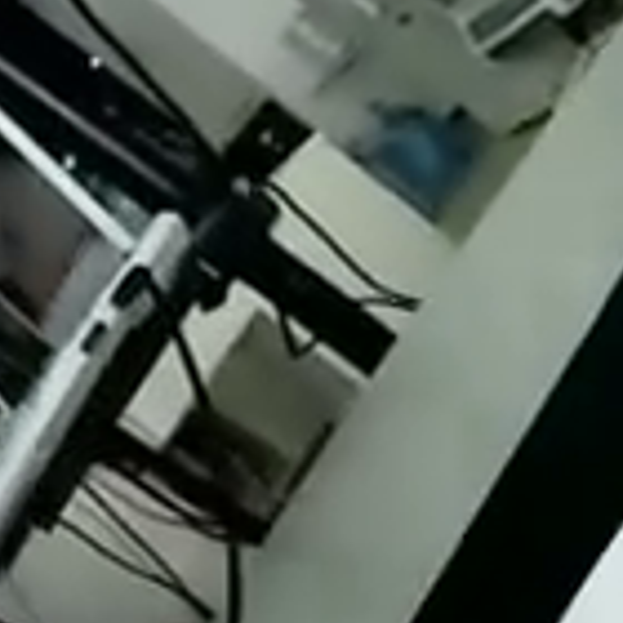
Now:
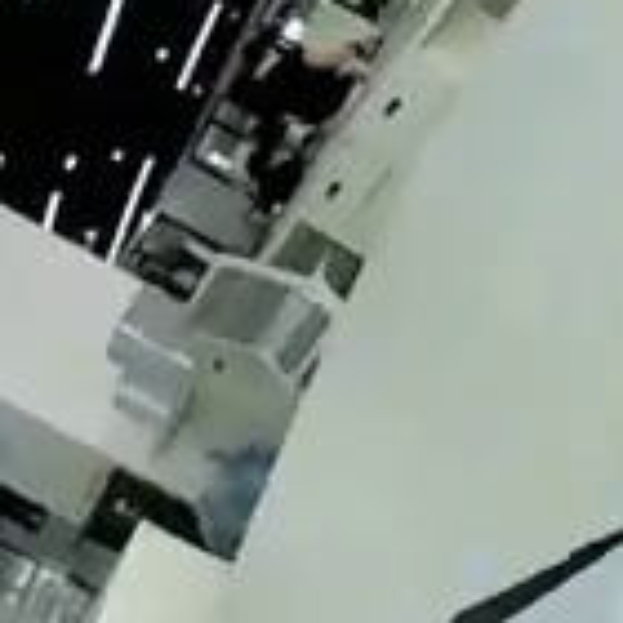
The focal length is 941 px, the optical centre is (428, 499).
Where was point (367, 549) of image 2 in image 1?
out of view
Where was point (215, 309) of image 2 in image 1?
out of view
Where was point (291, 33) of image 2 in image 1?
out of view
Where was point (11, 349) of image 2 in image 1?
out of view
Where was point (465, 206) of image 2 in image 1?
out of view
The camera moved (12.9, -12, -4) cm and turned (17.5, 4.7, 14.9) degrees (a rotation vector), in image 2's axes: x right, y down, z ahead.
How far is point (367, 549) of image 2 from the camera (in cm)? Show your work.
Same point in image 1: out of view, so can't triangulate
Estimated depth ≈ 32.3 cm
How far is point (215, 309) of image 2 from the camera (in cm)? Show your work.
Same point in image 1: out of view, so can't triangulate
Estimated depth ≈ 329.1 cm
